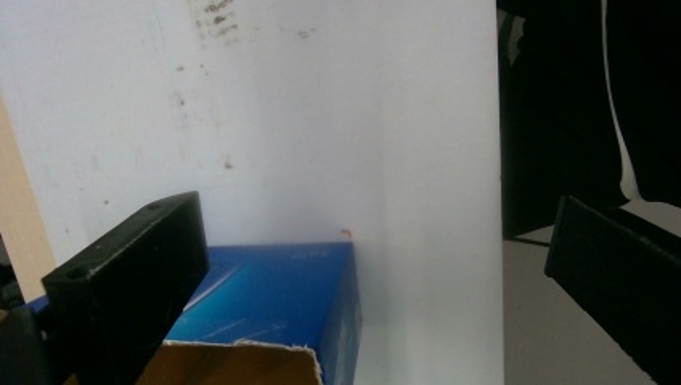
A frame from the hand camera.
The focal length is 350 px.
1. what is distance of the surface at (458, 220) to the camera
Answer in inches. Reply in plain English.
From the look of it, the surface at (458, 220) is 12.7 inches from the camera.
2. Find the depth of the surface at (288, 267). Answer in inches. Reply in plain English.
The depth of the surface at (288, 267) is 11.8 inches.
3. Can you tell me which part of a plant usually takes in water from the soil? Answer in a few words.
The roots
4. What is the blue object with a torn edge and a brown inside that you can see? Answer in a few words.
An open box
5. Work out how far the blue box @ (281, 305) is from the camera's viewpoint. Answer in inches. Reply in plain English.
The distance between the lens and the blue box @ (281, 305) is 9.4 inches.
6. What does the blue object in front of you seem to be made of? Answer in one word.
Cardboard
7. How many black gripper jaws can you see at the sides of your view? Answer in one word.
Two
